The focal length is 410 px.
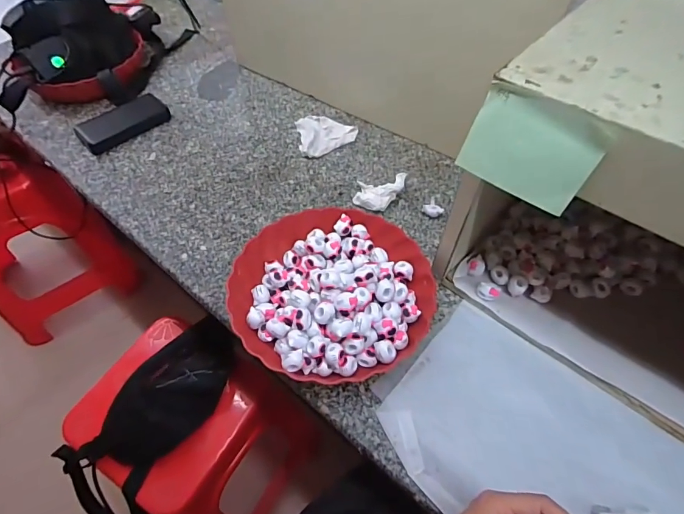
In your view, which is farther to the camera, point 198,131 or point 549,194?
point 198,131

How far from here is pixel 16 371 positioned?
56.27 inches

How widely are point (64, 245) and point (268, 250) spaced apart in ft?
5.420

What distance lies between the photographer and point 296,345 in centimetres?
45.4

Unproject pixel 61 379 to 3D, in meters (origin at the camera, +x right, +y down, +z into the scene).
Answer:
(-1.091, 0.475, 1.514)

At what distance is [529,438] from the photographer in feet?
1.479

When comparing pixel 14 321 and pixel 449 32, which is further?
pixel 14 321

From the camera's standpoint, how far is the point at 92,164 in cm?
71.7

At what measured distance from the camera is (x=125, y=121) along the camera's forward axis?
0.765 meters

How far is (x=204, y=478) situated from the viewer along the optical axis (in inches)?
25.79

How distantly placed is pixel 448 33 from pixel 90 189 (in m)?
0.640

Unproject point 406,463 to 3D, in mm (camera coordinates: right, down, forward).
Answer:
(66, 215, 413)

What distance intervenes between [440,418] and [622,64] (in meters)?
0.366

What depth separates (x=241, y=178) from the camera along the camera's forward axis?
0.684m

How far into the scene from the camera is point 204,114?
805mm

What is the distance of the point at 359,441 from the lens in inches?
16.93

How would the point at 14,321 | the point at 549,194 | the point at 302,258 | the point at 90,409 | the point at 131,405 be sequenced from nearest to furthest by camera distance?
the point at 549,194, the point at 302,258, the point at 131,405, the point at 90,409, the point at 14,321

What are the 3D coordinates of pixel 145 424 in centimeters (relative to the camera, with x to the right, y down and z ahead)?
(-32.3, 27.4, 64.0)

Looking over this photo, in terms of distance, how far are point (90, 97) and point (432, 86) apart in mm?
681

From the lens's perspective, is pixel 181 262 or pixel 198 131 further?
pixel 198 131

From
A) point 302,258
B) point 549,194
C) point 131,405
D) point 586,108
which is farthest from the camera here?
point 131,405

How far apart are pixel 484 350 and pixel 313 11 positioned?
64.9 centimetres

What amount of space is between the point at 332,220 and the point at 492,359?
0.894 ft
